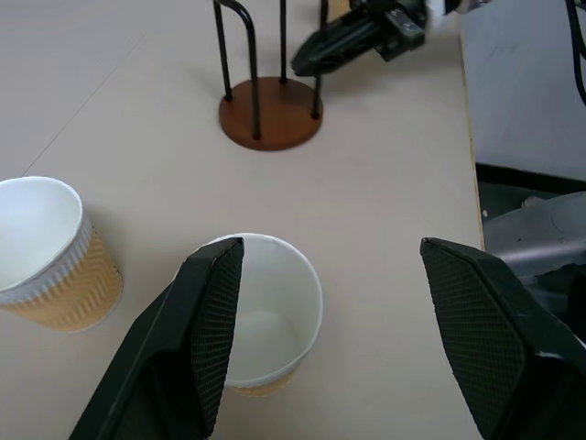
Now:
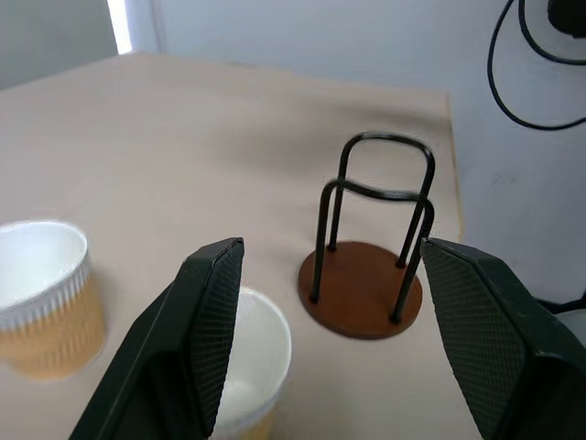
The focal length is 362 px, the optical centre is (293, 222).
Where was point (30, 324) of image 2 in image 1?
[47, 292]
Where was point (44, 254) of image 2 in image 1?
[36, 210]
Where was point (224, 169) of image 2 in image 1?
[205, 74]
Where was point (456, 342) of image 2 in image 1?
on the gripper
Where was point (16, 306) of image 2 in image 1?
[27, 280]
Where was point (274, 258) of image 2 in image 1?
[276, 176]
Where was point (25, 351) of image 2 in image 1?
[48, 313]
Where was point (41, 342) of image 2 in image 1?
[62, 303]
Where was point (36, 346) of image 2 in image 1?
[57, 307]
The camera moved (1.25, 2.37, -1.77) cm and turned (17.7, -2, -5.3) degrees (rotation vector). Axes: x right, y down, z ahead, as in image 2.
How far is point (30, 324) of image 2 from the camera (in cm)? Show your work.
In image 1: (47, 292)
Lens distortion: small
With the camera's turn undone = (47, 292) rotated by (-17.7, 2, 5.3) degrees = (29, 390)
Parallax in y = 390 - 324 = 66 px
Pixels from centre = 390 - 222 = 168 px
Depth = (focal length * move down - pixels from centre * move ahead) / parallax = (362 * 2.37 - 168 * (-1.77)) / 66 = (857.94 - (-297.36)) / 66 = 1155.3 / 66 = 17.5 cm
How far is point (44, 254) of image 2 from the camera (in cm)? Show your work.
In image 1: (36, 210)
Lens distortion: small
With the camera's turn undone = (36, 210) rotated by (-17.7, 2, 5.3) degrees = (45, 299)
Parallax in y = 299 - 254 = 45 px
Pixels from centre = 299 - 222 = 77 px
Depth = (focal length * move down - pixels from centre * move ahead) / parallax = (362 * 2.37 - 77 * (-1.77)) / 45 = (857.94 - (-136.29)) / 45 = 994.23 / 45 = 22.1 cm
